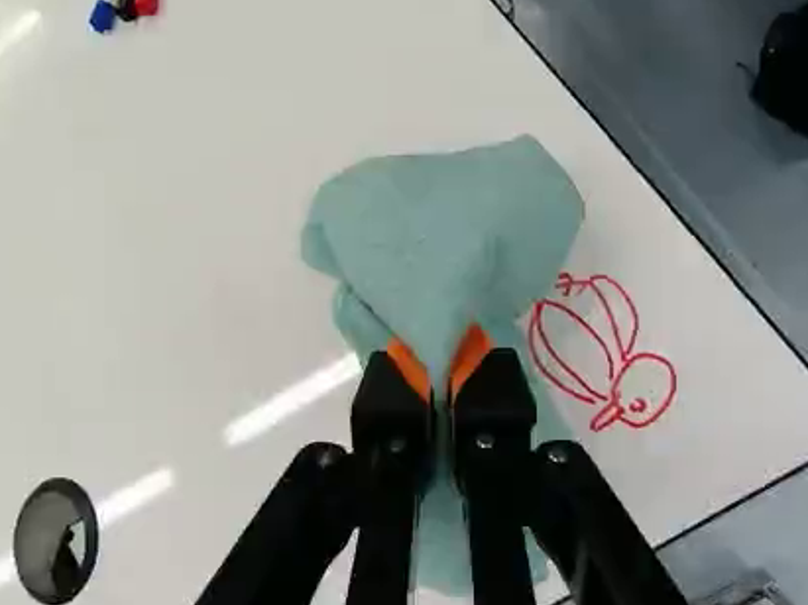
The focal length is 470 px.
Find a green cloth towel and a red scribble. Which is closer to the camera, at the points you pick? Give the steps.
Green cloth towel: pixel (443, 244), depth: about 17.7 cm
Red scribble: pixel (600, 391), depth: about 27.1 cm
Comparison: 17.7 < 27.1
Closer to the camera: green cloth towel
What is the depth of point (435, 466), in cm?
14.1
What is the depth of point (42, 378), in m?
0.394
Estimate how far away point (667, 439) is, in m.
0.256
